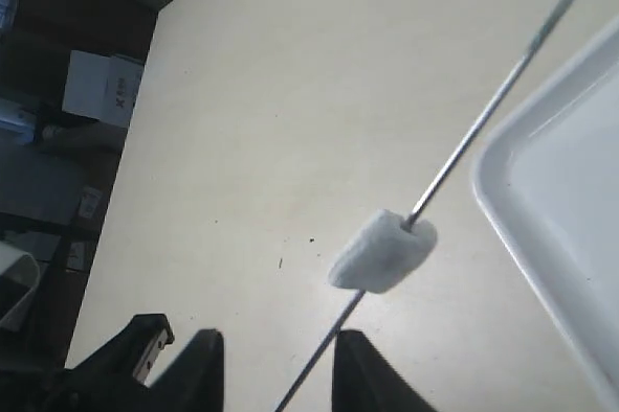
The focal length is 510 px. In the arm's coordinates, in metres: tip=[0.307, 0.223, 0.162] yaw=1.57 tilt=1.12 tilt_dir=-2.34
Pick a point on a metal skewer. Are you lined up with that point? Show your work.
Metal skewer: at (499, 98)
Spot straight below the gripper: right of the image
Error right in the image ≈ -0.039 m
Error up in the image ≈ 0.158 m
Image right, in the arm's axes = (cos(yaw), sin(yaw)) = (cos(1.57), sin(1.57)) = (0.001, 1.000)
Image up, in the arm's axes = (-sin(yaw), cos(yaw)) = (-1.000, 0.001)
Move = error right · image right + error up · image up = -0.039 · (0.001, 1.000) + 0.158 · (-1.000, 0.001) = (-0.158, -0.039) m
New position = tip + move = (0.307, 0.223) + (-0.158, -0.039) = (0.149, 0.184) m
Length of the move = √((-0.158)² + (-0.039)²) = 0.163 m
Lined up (within 0.02 m)? 0.163 ≥ 0.02, so no
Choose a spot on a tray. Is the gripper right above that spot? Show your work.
Tray: at (546, 175)
Spot straight below the gripper: right of the image
Error right in the image ≈ -0.022 m
Error up in the image ≈ 0.105 m
Image right, in the arm's axes = (cos(yaw), sin(yaw)) = (cos(1.57), sin(1.57)) = (0.001, 1.000)
Image up, in the arm's axes = (-sin(yaw), cos(yaw)) = (-1.000, 0.001)
Move = error right · image right + error up · image up = -0.022 · (0.001, 1.000) + 0.105 · (-1.000, 0.001) = (-0.105, -0.022) m
New position = tip + move = (0.307, 0.223) + (-0.105, -0.022) = (0.202, 0.201) m
Length of the move = √((-0.105)² + (-0.022)²) = 0.107 m
Lined up (within 0.02 m)? 0.107 ≥ 0.02, so no
